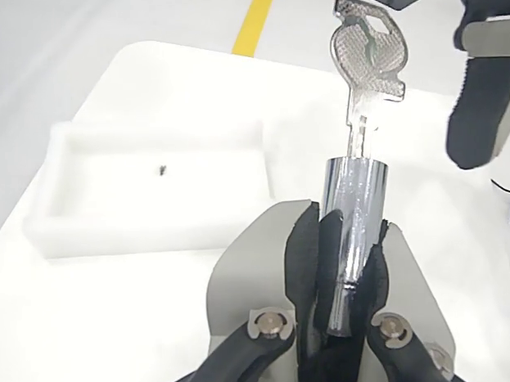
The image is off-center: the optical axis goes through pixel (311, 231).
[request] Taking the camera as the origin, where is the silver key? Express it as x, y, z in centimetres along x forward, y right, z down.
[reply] (11.7, 1.7, -5.7)
